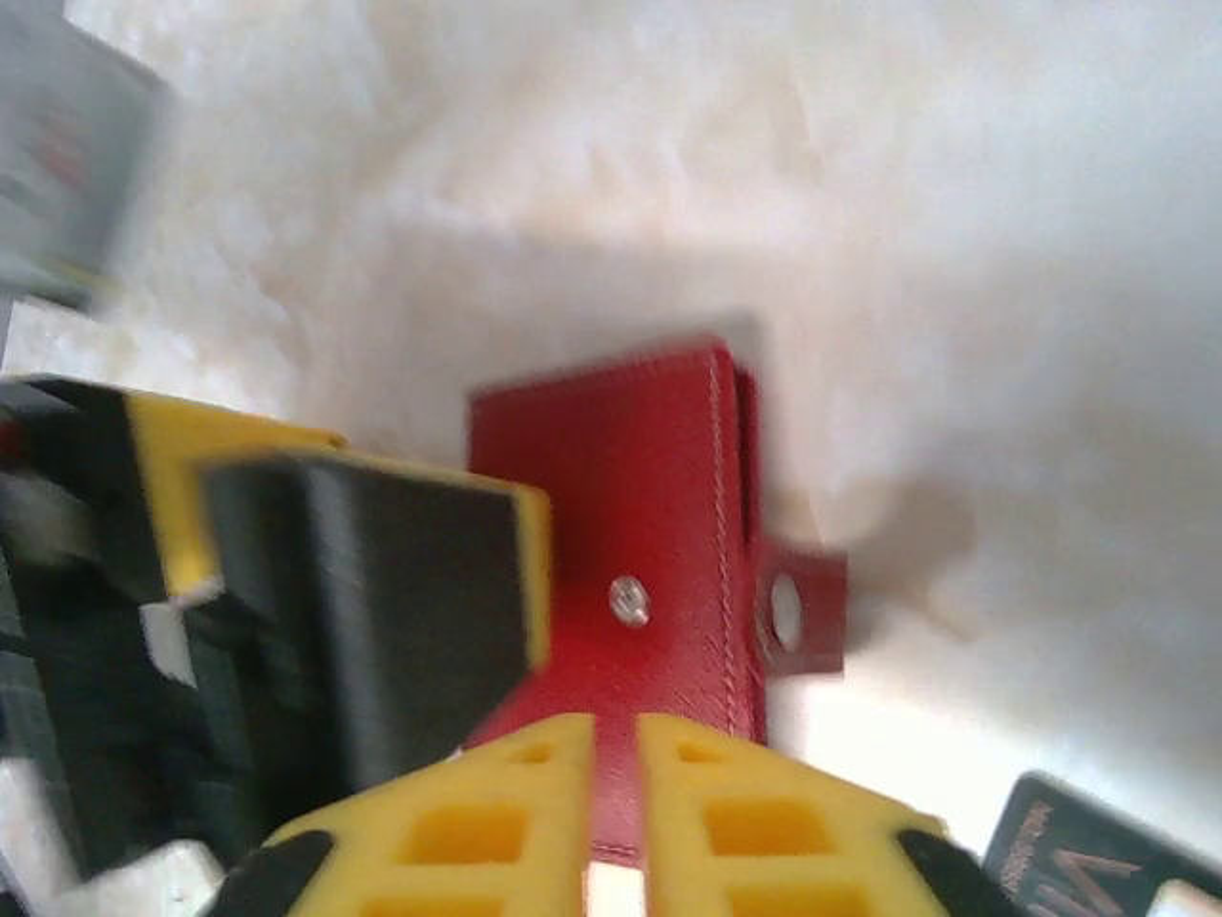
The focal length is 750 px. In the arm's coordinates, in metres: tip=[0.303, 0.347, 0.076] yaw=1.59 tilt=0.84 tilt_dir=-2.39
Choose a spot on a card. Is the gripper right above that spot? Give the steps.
Card: at (1089, 851)
Going straight down, the gripper lands at: (817, 684)
Gap right in the image ≈ 0.044 m
Gap up in the image ≈ -0.022 m
Image right, in the arm's axes = (cos(yaw), sin(yaw)) = (cos(1.59), sin(1.59)) = (-0.019, 1.000)
Image up, in the arm's axes = (-sin(yaw), cos(yaw)) = (-1.000, -0.019)
Move = gap right × image right + gap up × image up = 0.044 × (-0.019, 1.000) + (-0.022) × (-1.000, -0.019) = (0.021, 0.044) m
New position = tip + move = (0.303, 0.347) + (0.021, 0.044) = (0.324, 0.391) m
Length of the move = √(0.021² + 0.044²) = 0.049 m
Lined up (within 0.02 m)? 0.049 ≥ 0.02, so no
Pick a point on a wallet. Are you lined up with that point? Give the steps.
Wallet: at (631, 497)
Going straight down, the gripper lands at: (817, 684)
Gap right in the image ≈ -0.033 m
Gap up in the image ≈ 0.038 m
Image right, in the arm's axes = (cos(yaw), sin(yaw)) = (cos(1.59), sin(1.59)) = (-0.019, 1.000)
Image up, in the arm's axes = (-sin(yaw), cos(yaw)) = (-1.000, -0.019)
Move = gap right × image right + gap up × image up = -0.033 × (-0.019, 1.000) + 0.038 × (-1.000, -0.019) = (-0.037, -0.034) m
New position = tip + move = (0.303, 0.347) + (-0.037, -0.034) = (0.266, 0.313) m
Length of the move = √((-0.037)² + (-0.034)²) = 0.050 m
Lined up (within 0.02 m)? 0.050 ≥ 0.02, so no
